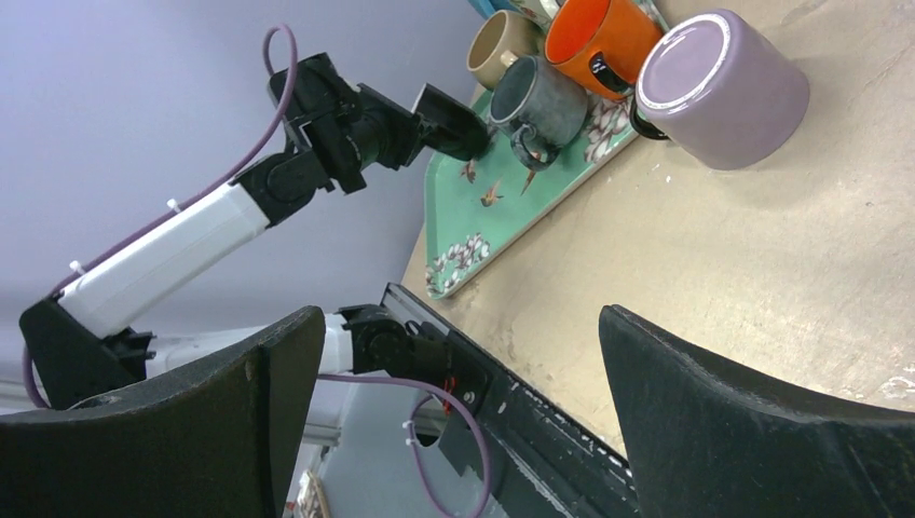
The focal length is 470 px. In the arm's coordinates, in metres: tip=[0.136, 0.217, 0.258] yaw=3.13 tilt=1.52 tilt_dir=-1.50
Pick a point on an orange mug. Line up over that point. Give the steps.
Orange mug: pixel (604, 35)
Where the gripper would land: (818, 426)
Error right in the image ≈ -0.012 m
Error up in the image ≈ 0.331 m
Image right, in the arm's axes = (cos(yaw), sin(yaw)) = (cos(3.13), sin(3.13)) = (-1.000, 0.012)
Image up, in the arm's axes = (-sin(yaw), cos(yaw)) = (-0.012, -1.000)
Move = error right · image right + error up · image up = -0.012 · (-1.000, 0.012) + 0.331 · (-0.012, -1.000) = (0.008, -0.331) m
Goal = tip + move = (0.136, 0.217) + (0.008, -0.331) = (0.144, -0.114) m
Distance to move = √(0.008² + (-0.331)²) = 0.331 m
Lined up already (within 0.02 m)? 0.331 ≥ 0.02, so no
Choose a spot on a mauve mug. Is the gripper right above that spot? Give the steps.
Mauve mug: pixel (722, 91)
Where the gripper would land: (818, 426)
Error right in the image ≈ 0.050 m, after correcting for the viewing angle (in raw pixels, the point is left of the landing spot)
Error up in the image ≈ 0.191 m
Image right, in the arm's axes = (cos(yaw), sin(yaw)) = (cos(3.13), sin(3.13)) = (-1.000, 0.012)
Image up, in the arm's axes = (-sin(yaw), cos(yaw)) = (-0.012, -1.000)
Move = error right · image right + error up · image up = 0.050 · (-1.000, 0.012) + 0.191 · (-0.012, -1.000) = (-0.052, -0.190) m
Goal = tip + move = (0.136, 0.217) + (-0.052, -0.190) = (0.084, 0.027) m
Distance to move = √((-0.052)² + (-0.190)²) = 0.197 m
Lined up (within 0.02 m)? 0.197 ≥ 0.02, so no
